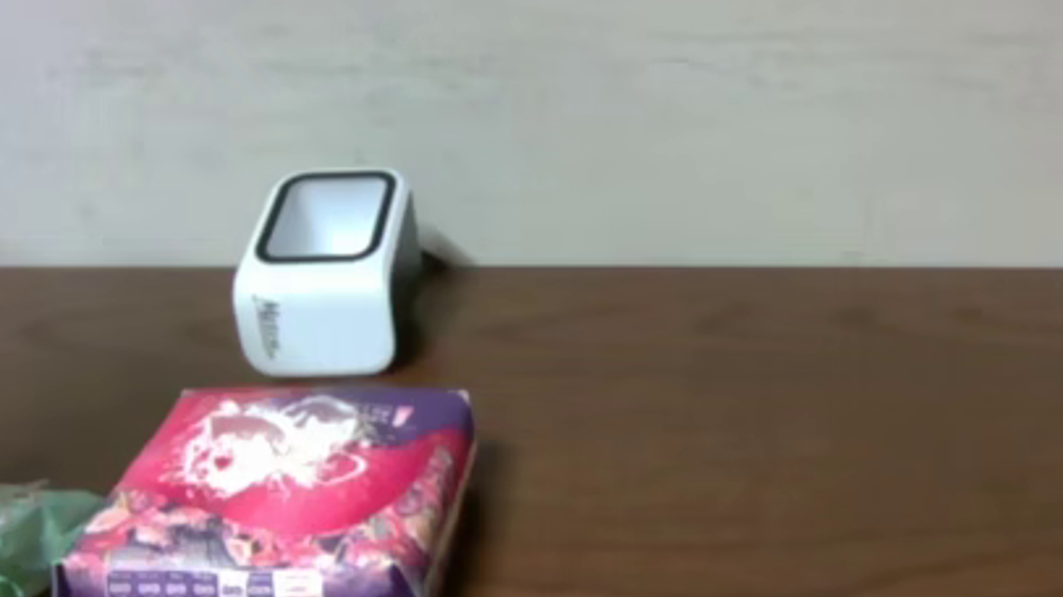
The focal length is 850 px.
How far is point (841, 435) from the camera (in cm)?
41.7
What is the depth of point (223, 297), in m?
0.583
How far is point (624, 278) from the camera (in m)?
0.586
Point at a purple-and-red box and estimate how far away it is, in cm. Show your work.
Location: (260, 551)
Edge pixels: (85, 531), (451, 531)
Apparent size = 451 − 85 = 366 px
Real size ≈ 12.2 cm
Depth = focal length × real size ÷ apparent size = 850 × 12.2 ÷ 366 = 28.3 cm
